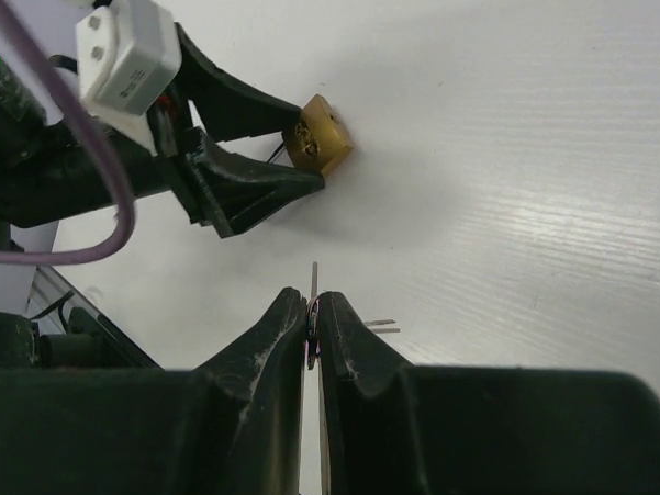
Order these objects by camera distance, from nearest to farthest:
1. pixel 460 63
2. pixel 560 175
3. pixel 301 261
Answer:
pixel 560 175
pixel 460 63
pixel 301 261

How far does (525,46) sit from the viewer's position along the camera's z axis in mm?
253

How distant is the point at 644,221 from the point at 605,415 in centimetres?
21.9

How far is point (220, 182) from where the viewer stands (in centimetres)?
26.6

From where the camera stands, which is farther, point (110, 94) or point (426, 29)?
point (426, 29)

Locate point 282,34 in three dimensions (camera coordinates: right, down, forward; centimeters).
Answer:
(-4.4, -19.7, 39.4)

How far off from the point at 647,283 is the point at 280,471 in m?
0.208

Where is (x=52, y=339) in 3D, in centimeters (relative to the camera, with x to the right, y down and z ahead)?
(-31.4, 10.4, 47.7)

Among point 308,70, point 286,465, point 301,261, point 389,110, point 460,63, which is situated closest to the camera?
point 286,465

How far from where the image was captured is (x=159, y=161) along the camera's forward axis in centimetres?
24.4

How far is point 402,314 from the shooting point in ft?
0.916

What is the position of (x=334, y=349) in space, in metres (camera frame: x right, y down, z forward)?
(0.001, 0.021, 0.088)

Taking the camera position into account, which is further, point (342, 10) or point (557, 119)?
point (342, 10)

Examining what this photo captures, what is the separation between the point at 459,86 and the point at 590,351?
0.173 m

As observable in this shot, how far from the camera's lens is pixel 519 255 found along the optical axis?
0.239 meters

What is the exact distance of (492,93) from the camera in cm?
26.2

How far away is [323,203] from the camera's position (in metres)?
0.334

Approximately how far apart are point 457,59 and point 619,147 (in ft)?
0.375

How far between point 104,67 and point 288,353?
0.558 feet

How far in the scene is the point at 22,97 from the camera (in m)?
0.220

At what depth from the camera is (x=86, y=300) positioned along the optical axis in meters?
0.576

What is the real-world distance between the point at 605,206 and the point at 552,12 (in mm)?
118
